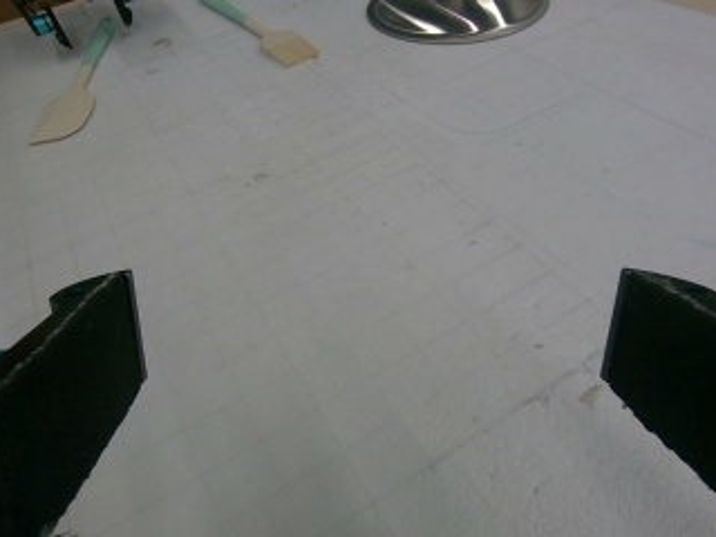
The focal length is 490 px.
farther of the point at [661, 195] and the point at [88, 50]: The point at [88, 50]
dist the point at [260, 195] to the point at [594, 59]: 0.243 meters
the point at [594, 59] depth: 0.337 meters
